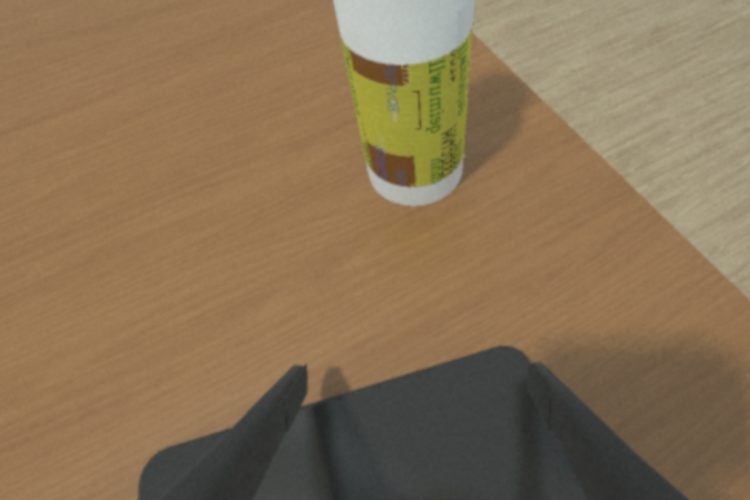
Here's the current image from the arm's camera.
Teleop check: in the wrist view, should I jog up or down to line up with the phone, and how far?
down 3.2 cm

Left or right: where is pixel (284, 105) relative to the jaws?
left

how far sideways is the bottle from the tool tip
left 0.4 cm

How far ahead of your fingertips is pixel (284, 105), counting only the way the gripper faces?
11.3 cm

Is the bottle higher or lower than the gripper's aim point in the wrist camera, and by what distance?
up 11.8 cm

